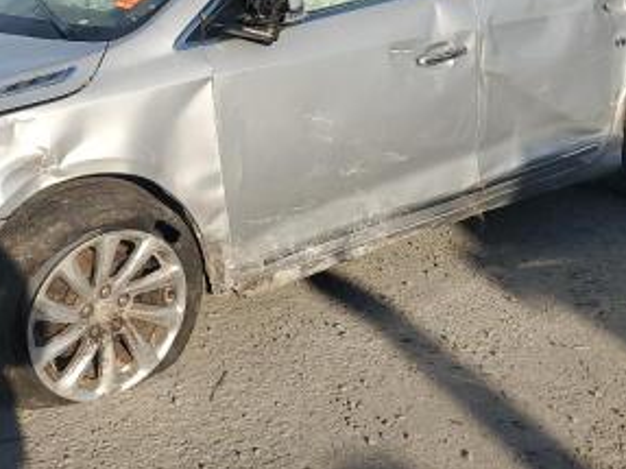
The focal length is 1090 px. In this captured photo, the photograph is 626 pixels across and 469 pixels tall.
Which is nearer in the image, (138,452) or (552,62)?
(138,452)

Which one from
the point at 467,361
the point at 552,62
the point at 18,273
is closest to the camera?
the point at 18,273

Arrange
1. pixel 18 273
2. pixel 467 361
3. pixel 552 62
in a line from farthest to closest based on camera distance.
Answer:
1. pixel 552 62
2. pixel 467 361
3. pixel 18 273

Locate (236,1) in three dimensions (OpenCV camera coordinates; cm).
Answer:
(-25, -78, 357)

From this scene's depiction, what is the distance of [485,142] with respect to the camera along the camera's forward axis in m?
4.24

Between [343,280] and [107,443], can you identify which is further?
[343,280]

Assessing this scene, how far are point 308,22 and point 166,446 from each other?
1481mm

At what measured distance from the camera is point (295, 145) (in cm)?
366

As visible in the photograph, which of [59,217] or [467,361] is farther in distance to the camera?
[467,361]

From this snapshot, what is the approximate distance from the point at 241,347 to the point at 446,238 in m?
1.32

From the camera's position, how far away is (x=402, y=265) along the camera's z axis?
14.9ft

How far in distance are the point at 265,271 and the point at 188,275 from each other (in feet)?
1.02

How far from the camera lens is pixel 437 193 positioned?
412 centimetres

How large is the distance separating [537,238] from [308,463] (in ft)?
6.57

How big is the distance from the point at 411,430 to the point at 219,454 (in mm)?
572

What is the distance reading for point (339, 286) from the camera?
171 inches

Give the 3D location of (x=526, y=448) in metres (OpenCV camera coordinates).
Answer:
(0.60, 0.60, 3.25)

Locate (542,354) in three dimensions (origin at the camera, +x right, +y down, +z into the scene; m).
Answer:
(0.76, 0.39, 3.79)

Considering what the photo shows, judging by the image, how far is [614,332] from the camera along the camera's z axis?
394cm

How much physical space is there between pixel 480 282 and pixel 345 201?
795mm

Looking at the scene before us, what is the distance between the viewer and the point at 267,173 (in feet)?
11.9

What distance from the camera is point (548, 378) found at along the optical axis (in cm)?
364

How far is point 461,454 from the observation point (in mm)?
3207
